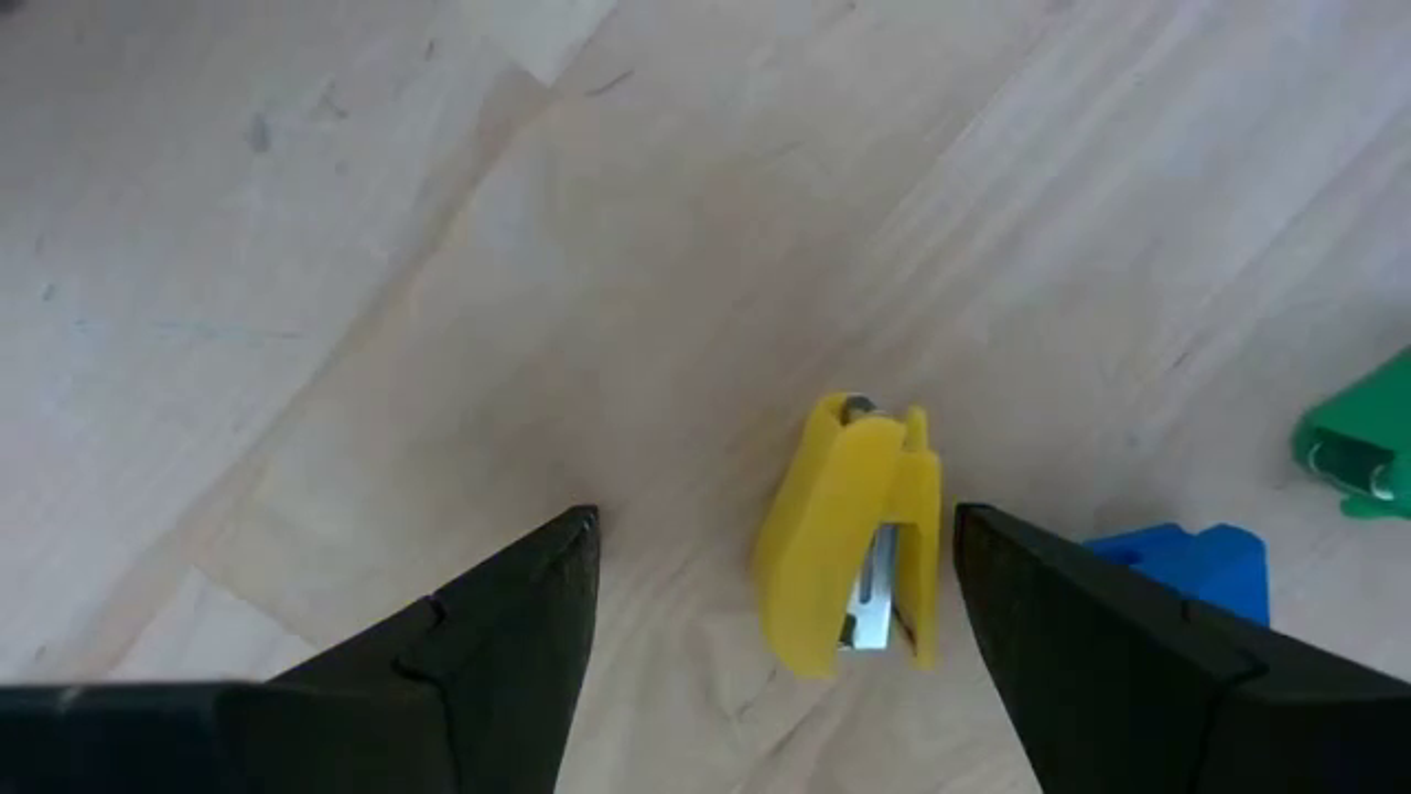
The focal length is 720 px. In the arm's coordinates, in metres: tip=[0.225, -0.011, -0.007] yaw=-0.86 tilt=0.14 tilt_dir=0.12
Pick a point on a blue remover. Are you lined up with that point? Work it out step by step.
Blue remover: pixel (1193, 561)
Where the gripper would land: (777, 528)
Offset right in the picture ≈ 0.061 m
Offset up in the picture ≈ -0.004 m
Picture right, in the arm's axes = (cos(yaw), sin(yaw)) = (cos(-0.86), sin(-0.86)) = (0.652, -0.758)
Picture up, in the arm's axes = (-sin(yaw), cos(yaw)) = (0.758, 0.652)
Move = offset right * picture right + offset up * picture up = 0.061 * (0.652, -0.758) + (-0.004) * (0.758, 0.652) = (0.037, -0.049) m
Target = tip + move = (0.225, -0.011) + (0.037, -0.049) = (0.262, -0.060) m
Distance to move = sqrt(0.037^2 + (-0.049)^2) = 0.061 m
Lined up (within 0.02 m)? 0.061 >= 0.02, so no
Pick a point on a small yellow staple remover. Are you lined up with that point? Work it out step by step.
Small yellow staple remover: pixel (849, 541)
Where the gripper would land: (777, 528)
Offset right in the picture ≈ 0.007 m
Offset up in the picture ≈ 0.004 m
Picture right, in the arm's axes = (cos(yaw), sin(yaw)) = (cos(-0.86), sin(-0.86)) = (0.652, -0.758)
Picture up, in the arm's axes = (-sin(yaw), cos(yaw)) = (0.758, 0.652)
Move = offset right * picture right + offset up * picture up = 0.007 * (0.652, -0.758) + 0.004 * (0.758, 0.652) = (0.008, -0.003) m
Target = tip + move = (0.225, -0.011) + (0.008, -0.003) = (0.233, -0.014) m
Distance to move = sqrt(0.008^2 + (-0.003)^2) = 0.009 m
Lined up (within 0.02 m)? 0.009 < 0.02, so yes
